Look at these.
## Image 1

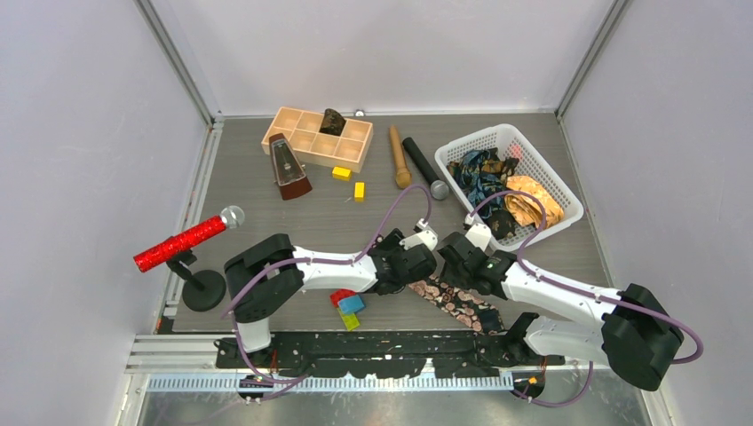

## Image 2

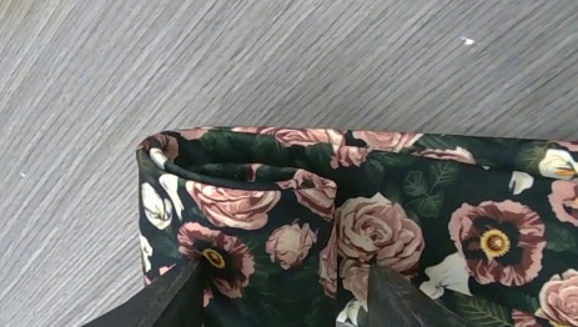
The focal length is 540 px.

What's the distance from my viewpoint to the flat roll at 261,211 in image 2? 129 mm
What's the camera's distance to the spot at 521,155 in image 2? 133 mm
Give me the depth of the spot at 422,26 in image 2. 150 mm
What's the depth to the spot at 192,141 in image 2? 164 mm
